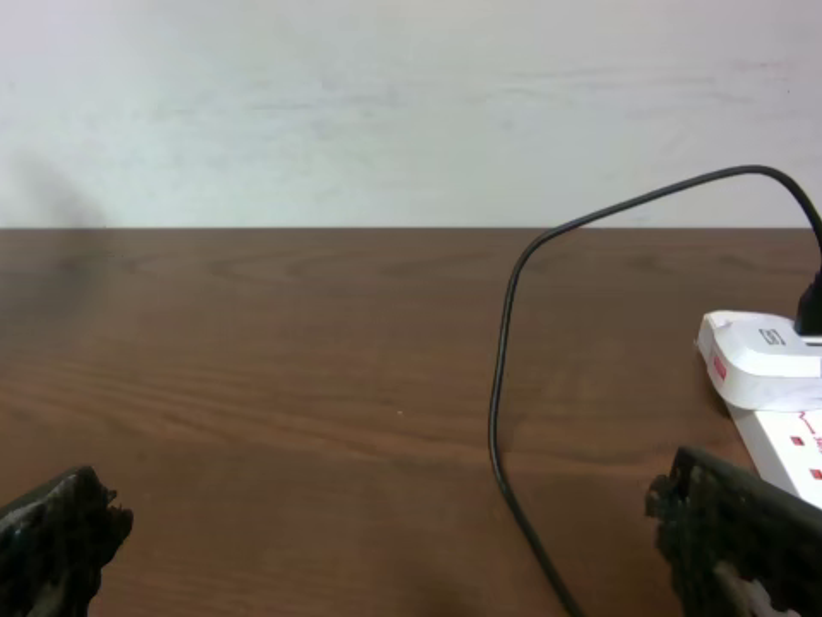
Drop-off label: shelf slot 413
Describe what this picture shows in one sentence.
A black cable curves across a brown surface to a white device at the right, with dark gripper fingers at the lower corners and a pale wall behind.

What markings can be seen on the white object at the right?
It has small red markings and a small dark printed symbol on top.

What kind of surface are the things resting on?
A brown wood-grain tabletop

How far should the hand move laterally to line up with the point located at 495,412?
Right: 7.5 cm.

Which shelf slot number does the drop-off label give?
The label gives shelf slot 413.

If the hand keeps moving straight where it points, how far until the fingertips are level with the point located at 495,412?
21.5 cm.

